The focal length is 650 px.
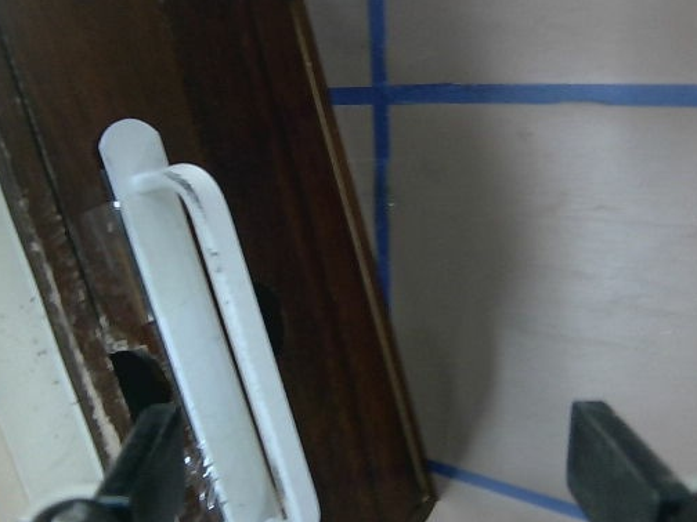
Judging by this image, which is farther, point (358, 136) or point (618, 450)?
point (358, 136)

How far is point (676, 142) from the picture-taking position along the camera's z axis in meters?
0.297

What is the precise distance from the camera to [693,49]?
0.927 ft

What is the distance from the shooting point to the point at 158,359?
246 mm

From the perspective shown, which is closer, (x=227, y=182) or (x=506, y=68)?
(x=227, y=182)

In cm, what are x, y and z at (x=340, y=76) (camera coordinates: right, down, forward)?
(-0.4, -10.4, 36.5)

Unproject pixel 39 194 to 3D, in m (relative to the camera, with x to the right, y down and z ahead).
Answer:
(-0.103, -0.022, 0.213)

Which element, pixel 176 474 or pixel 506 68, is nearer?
pixel 176 474

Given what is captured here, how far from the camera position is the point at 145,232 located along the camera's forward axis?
240mm

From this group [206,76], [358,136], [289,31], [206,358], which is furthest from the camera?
[358,136]

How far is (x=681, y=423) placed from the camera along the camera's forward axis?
335 millimetres

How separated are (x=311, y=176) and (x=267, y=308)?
0.084m

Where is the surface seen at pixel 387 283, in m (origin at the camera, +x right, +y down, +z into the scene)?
(0.024, 0.014, 0.393)

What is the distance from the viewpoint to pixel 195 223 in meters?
0.235

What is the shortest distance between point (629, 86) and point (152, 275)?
0.744 feet

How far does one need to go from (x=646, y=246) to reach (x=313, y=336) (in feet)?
0.554

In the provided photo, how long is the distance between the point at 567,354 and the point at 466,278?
0.067 metres

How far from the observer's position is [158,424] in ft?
0.430

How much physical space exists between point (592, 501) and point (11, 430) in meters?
0.172

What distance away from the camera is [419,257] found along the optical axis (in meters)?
0.377

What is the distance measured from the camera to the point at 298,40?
353mm

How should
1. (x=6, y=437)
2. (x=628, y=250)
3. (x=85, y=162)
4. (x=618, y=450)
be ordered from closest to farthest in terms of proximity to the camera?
(x=618, y=450) < (x=6, y=437) < (x=85, y=162) < (x=628, y=250)

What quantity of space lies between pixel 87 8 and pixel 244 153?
0.093 meters
